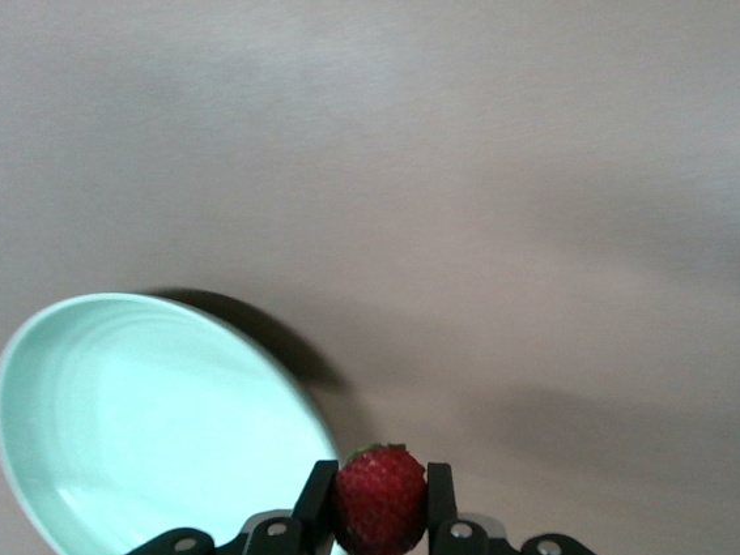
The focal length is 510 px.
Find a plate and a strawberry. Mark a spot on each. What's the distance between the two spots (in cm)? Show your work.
Plate: pixel (69, 431), depth ≈ 28.2 cm
Strawberry: pixel (379, 504), depth ≈ 13.1 cm
Offset across the image ≈ 18.5 cm
Depth offset = 28.2 − 13.1 = 15.1 cm
Distance = √(offset across the image² + depth offset²) = √(18.5² + 15.1²) = 23.9 cm
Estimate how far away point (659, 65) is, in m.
0.174
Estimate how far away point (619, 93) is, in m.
0.179
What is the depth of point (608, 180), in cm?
18.9
